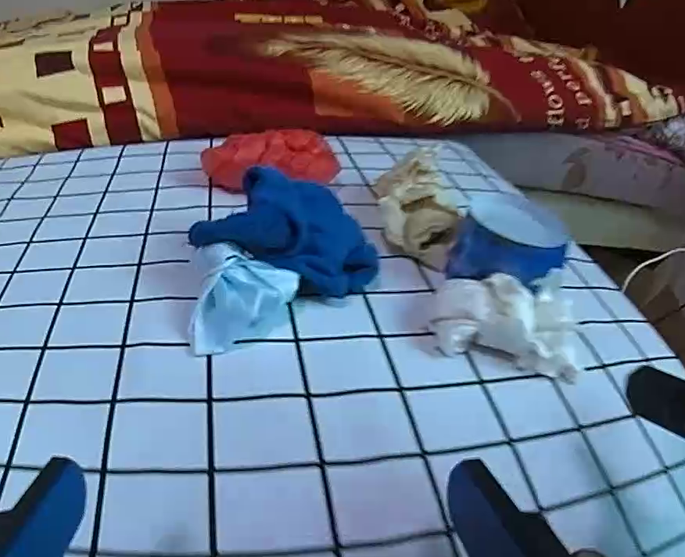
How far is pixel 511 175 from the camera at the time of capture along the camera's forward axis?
0.680 m

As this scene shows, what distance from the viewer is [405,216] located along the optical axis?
12.88 inches

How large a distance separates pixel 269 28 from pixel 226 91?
6.10 inches

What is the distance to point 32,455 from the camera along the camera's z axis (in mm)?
163

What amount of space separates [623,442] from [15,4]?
217.1 centimetres

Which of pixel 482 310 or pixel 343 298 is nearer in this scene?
pixel 482 310

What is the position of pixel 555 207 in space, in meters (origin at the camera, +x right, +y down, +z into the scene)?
(0.361, -0.124, 0.745)

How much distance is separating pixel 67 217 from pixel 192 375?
0.207 m

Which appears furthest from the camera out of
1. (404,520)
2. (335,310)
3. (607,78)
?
(607,78)

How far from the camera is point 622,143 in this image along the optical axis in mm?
701

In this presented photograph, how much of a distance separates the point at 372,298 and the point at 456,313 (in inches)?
2.13

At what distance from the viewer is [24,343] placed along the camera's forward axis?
0.216 m

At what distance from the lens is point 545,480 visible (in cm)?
19.0

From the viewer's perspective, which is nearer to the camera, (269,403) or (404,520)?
(404,520)

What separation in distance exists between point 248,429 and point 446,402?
96mm

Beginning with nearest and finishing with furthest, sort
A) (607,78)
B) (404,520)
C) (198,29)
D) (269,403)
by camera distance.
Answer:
(404,520)
(269,403)
(198,29)
(607,78)

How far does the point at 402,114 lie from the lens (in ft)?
1.804

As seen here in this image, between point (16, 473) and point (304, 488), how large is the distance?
123 millimetres

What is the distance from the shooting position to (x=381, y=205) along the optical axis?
1.070 feet

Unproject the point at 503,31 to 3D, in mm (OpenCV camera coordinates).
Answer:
(499, -729, 1226)

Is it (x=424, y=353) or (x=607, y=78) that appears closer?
(x=424, y=353)

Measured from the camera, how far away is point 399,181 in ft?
1.145

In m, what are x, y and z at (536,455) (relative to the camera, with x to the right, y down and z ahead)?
(0.094, 0.079, 0.202)
